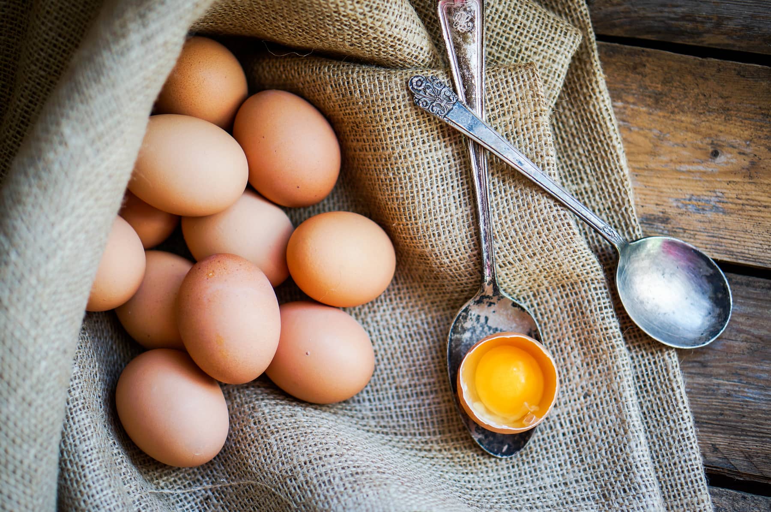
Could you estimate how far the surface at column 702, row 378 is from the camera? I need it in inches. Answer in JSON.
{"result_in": 12.7}

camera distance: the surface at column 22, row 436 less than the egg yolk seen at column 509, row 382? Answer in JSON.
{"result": true}

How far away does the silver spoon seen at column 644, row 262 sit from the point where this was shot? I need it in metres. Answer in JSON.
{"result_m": 0.313}

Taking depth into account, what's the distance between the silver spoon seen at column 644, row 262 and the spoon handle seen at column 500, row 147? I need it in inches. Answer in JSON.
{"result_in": 3.3}

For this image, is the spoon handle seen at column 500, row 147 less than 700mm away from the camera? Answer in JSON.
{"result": true}

